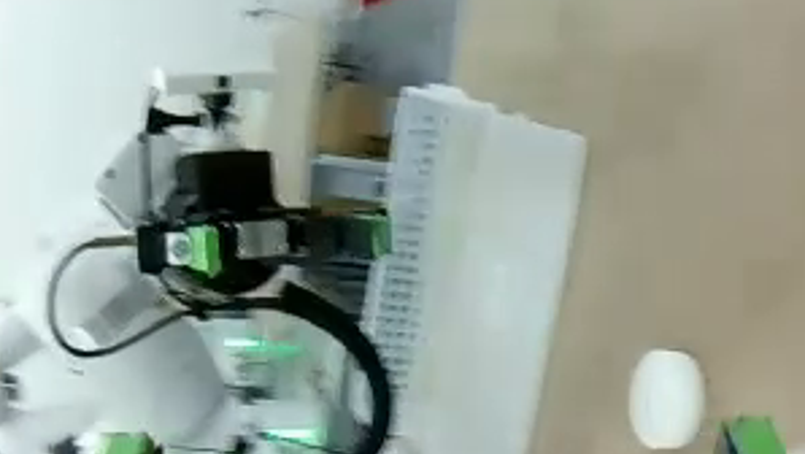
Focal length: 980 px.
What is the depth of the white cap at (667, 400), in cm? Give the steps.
Actual size ≈ 5.3 cm
Opposite edges: (667, 349), (667, 447)
Apparent size = 447 - 349 = 98 px
Distance from the camera = focal length × actual size / apparent size = 980 × 5.3 / 98 = 53.0 cm
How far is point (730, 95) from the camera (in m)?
0.50
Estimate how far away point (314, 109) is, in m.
1.66
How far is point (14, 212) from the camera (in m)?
3.90
